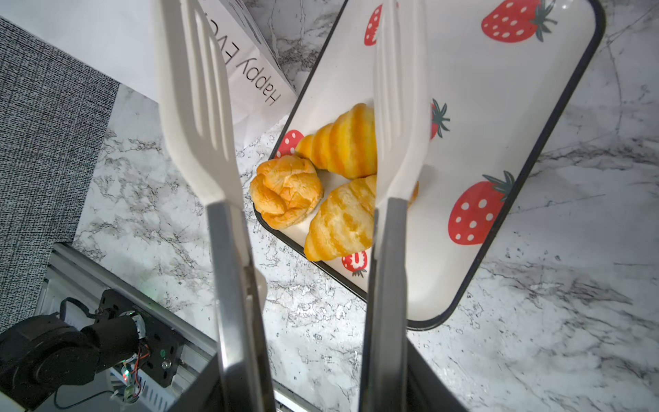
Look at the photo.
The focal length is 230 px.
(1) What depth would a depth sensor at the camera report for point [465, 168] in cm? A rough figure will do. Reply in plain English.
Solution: Estimated at 25 cm.
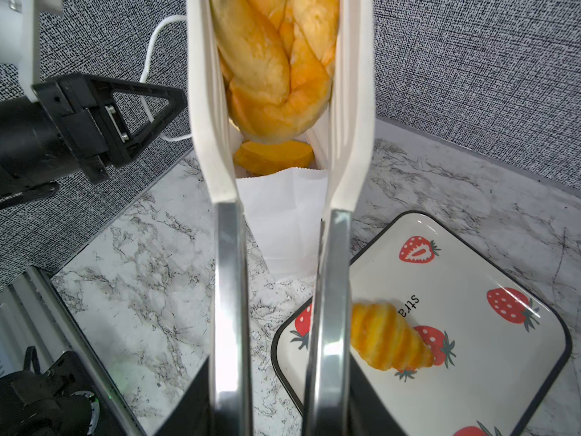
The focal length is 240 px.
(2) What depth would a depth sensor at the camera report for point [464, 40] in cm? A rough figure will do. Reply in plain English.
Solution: Estimated at 43 cm.
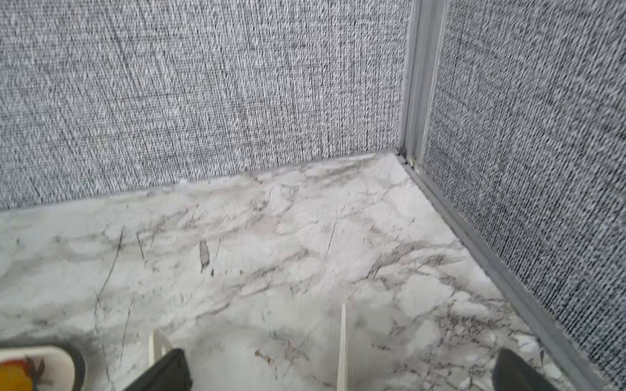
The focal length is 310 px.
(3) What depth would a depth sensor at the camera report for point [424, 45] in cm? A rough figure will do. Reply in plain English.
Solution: Estimated at 44 cm.
